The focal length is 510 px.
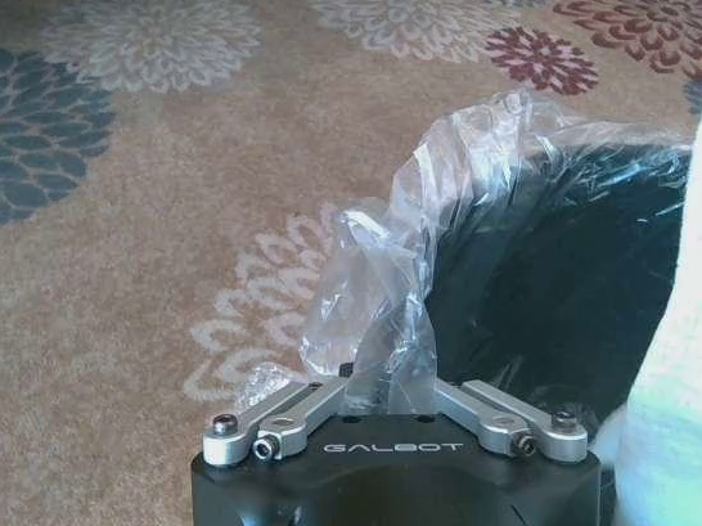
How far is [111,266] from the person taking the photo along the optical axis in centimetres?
55.2

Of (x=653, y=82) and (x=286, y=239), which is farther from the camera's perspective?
(x=653, y=82)

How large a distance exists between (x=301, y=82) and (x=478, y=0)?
1.619 ft

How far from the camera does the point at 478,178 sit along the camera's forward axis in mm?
190

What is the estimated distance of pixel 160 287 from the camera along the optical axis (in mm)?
545

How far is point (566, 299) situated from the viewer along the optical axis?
0.238 metres

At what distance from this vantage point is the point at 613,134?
0.208m

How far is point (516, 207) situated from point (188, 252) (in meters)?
0.451

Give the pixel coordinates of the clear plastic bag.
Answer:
(381, 293)

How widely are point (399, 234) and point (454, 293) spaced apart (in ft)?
0.153

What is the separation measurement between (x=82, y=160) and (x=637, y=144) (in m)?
0.633

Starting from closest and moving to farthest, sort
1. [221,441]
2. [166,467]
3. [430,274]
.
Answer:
[221,441]
[430,274]
[166,467]

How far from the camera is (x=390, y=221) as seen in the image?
17.7 centimetres

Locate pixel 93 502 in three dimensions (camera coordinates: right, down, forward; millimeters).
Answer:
(-213, 198, 419)

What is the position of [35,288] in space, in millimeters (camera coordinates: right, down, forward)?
(-328, 27, 524)

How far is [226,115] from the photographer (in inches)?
28.46

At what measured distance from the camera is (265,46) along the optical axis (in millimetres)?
835

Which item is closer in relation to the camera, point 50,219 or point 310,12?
point 50,219
